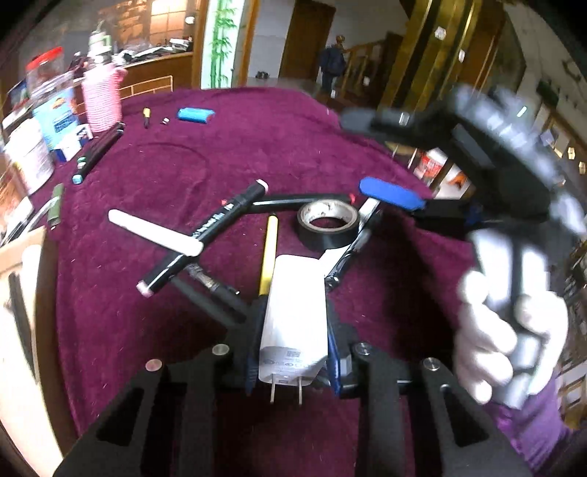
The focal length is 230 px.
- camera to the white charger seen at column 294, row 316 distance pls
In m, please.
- ~0.092 m
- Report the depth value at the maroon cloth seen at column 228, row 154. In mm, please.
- ~286 mm
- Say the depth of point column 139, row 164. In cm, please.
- ~24.4 cm
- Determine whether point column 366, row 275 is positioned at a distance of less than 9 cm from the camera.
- Nope
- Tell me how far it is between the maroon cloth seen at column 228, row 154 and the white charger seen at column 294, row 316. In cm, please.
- ~26.5 cm
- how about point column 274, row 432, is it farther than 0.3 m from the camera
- Nope
